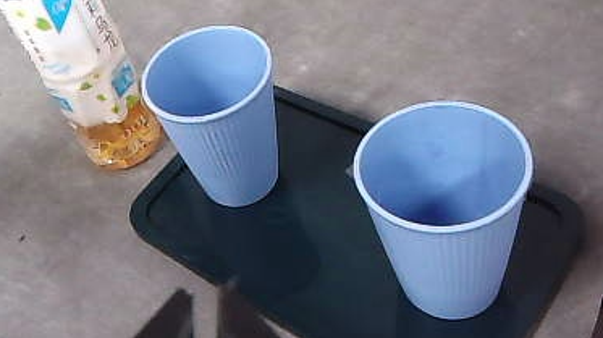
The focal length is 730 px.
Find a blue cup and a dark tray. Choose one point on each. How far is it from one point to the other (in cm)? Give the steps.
Blue cup: pixel (209, 78), depth: about 48.6 cm
Dark tray: pixel (303, 253), depth: about 46.4 cm
Offset across the image: about 12.8 cm
Depth offset = 48.6 - 46.4 = 2.2 cm
Straight-line distance = sqrt(offset across the image^2 + depth offset^2) = sqrt(12.8^2 + 2.2^2) = 13.0 cm
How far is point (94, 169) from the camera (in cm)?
56.2
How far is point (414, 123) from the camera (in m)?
0.390
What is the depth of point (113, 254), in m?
0.505
